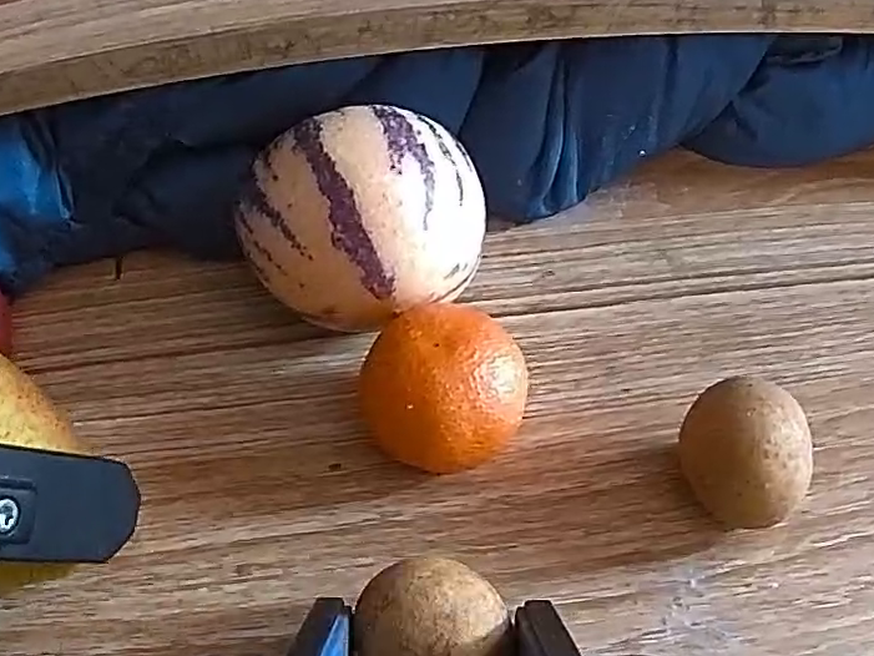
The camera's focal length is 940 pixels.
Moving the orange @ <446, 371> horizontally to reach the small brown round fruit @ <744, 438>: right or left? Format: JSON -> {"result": "right"}
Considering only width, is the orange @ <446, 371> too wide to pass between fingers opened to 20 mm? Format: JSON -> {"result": true}
